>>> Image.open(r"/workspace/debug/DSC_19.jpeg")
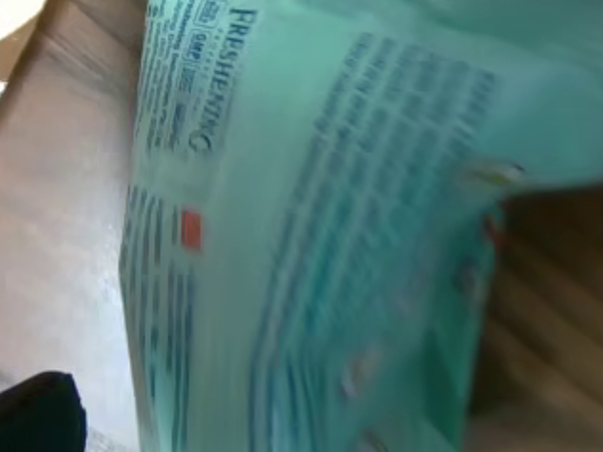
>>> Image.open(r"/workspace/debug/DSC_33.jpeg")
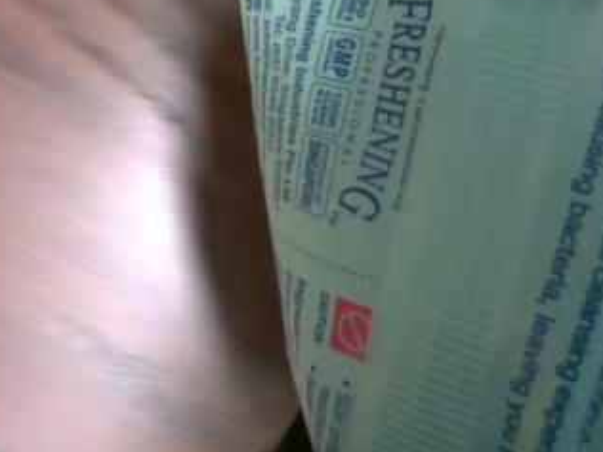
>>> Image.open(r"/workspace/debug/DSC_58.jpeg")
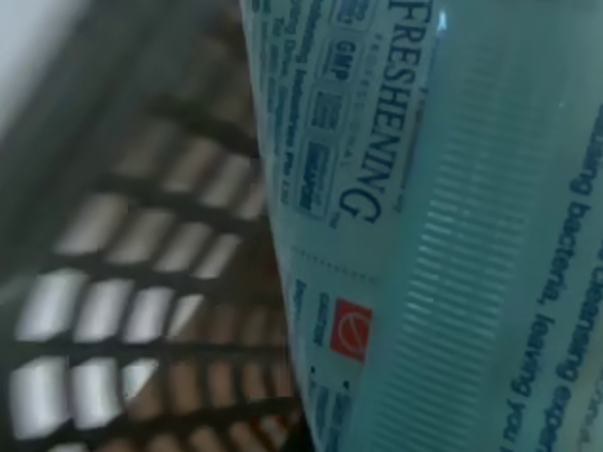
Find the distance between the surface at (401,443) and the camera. It's 2.6 in away.
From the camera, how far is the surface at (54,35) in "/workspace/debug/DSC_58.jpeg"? Looks like 8.4 in.
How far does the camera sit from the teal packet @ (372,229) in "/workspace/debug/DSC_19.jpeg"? I'd estimate 3.1 in.
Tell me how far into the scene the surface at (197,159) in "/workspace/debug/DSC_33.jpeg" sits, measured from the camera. The camera is 3.7 in from the surface at (197,159) in "/workspace/debug/DSC_33.jpeg".
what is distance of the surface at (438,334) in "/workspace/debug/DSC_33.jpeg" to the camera The surface at (438,334) in "/workspace/debug/DSC_33.jpeg" sits about 2.4 in away.
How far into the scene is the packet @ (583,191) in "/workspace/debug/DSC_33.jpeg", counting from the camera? 2.2 in, roughly.
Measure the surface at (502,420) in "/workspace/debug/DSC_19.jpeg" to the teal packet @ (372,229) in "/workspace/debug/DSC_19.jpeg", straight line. Around 3.1 in, point to point.
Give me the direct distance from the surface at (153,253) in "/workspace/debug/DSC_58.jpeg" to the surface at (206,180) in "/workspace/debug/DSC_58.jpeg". About 1.5 in.
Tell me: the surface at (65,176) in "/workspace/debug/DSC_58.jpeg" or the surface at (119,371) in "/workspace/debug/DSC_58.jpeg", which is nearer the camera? I'd say the surface at (65,176) in "/workspace/debug/DSC_58.jpeg".
